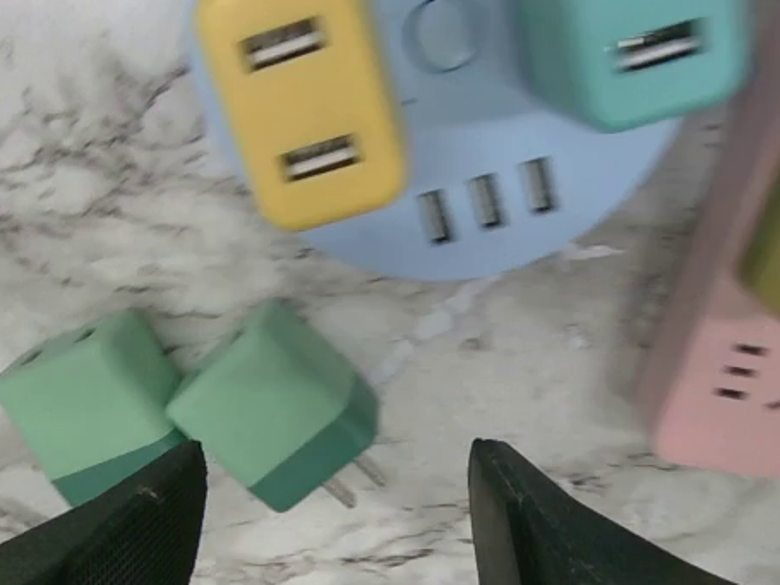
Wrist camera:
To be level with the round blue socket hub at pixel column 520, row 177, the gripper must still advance 6 centimetres.
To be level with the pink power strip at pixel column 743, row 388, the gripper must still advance 3 centimetres.
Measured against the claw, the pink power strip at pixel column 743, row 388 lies right.
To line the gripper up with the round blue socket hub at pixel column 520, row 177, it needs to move 4 centimetres to the right.
